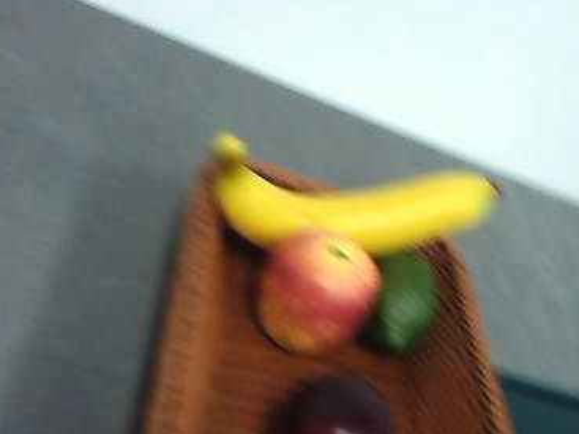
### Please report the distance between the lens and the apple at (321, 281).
approx. 40.2 centimeters

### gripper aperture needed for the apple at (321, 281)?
approx. 6.7 centimeters

